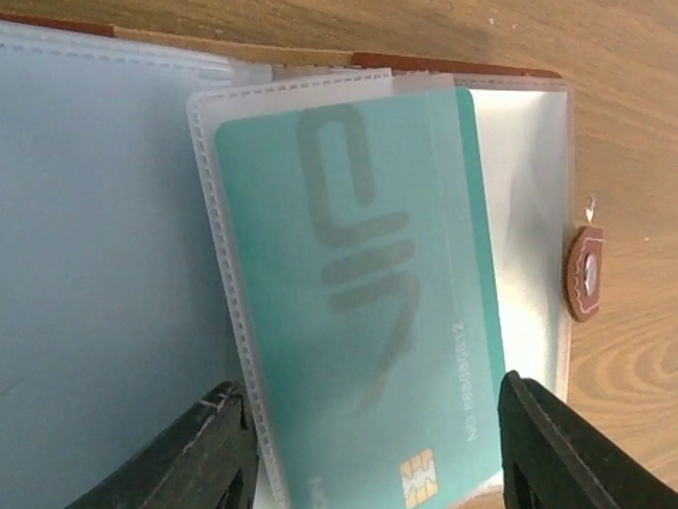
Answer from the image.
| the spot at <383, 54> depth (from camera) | 12.2 centimetres |
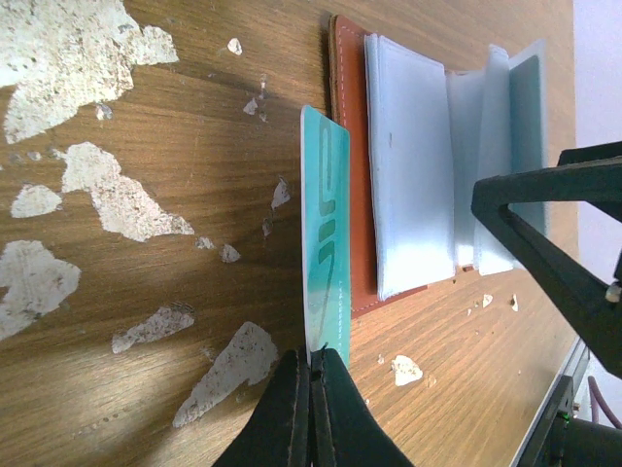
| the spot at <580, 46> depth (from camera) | 55.2 centimetres |
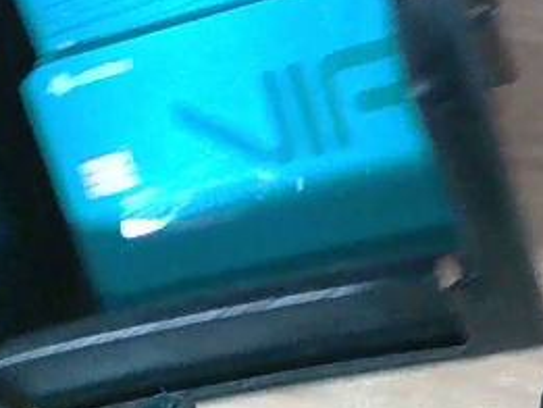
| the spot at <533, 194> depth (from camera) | 16.9 centimetres |
